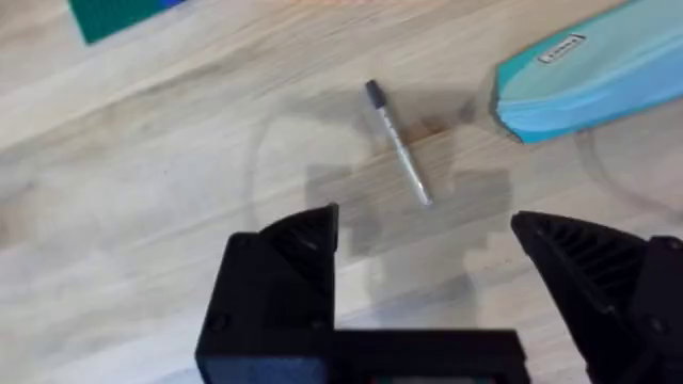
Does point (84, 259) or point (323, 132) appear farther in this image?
point (84, 259)

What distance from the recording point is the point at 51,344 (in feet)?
1.356

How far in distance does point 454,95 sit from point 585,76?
0.113 meters

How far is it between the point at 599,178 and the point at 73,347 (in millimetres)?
553

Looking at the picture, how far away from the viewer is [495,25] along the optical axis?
349mm

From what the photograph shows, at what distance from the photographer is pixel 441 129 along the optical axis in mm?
362

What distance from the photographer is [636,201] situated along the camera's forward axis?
35.9 cm

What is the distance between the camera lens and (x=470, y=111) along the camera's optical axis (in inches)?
14.13

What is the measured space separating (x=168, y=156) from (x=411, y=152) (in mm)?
237

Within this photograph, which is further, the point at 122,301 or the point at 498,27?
the point at 122,301

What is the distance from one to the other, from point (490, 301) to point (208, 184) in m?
0.298

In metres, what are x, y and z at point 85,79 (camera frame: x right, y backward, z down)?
(-0.247, -0.380, -0.114)

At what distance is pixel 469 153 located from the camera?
0.363 meters

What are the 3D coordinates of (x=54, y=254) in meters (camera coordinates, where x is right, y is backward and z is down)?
(-0.293, -0.401, 0.060)

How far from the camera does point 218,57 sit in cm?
36.9

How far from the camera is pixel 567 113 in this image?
0.995 ft

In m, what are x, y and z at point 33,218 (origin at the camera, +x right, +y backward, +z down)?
(-0.313, -0.399, 0.022)

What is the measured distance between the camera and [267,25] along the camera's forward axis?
36.2 cm

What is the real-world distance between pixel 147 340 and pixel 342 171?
0.269m

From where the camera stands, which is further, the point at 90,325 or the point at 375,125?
the point at 90,325

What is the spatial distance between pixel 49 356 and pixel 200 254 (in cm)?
20.5
